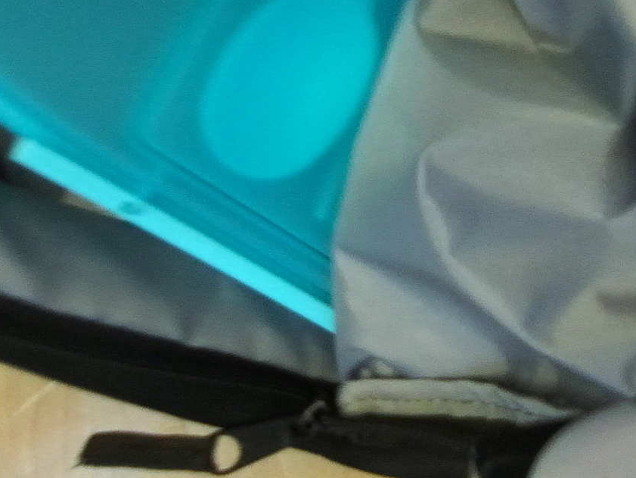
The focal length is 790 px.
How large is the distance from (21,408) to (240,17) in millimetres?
174

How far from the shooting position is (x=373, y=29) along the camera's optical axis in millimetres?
211

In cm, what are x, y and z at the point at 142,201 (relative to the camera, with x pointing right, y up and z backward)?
(-4.1, 0.9, -19.6)

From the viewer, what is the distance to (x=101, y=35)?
0.184 m

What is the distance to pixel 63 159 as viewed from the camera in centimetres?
18.7

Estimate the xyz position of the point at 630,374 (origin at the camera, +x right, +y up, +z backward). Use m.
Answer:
(0.072, -0.031, -0.177)

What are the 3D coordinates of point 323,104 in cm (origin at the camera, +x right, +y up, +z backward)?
(0.2, 3.6, -21.3)

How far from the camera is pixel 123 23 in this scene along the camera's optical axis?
0.185 m

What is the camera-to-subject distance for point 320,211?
22.2 centimetres

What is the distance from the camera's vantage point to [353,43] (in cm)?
21.1

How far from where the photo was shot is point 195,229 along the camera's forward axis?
20.4 centimetres

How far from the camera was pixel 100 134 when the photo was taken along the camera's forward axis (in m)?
0.190

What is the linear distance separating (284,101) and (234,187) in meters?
0.026

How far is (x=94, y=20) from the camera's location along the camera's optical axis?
0.597 ft
